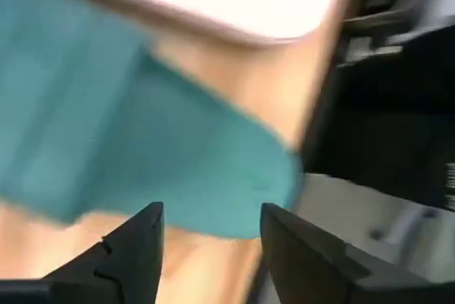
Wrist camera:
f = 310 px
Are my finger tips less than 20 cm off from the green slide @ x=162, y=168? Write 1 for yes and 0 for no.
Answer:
1
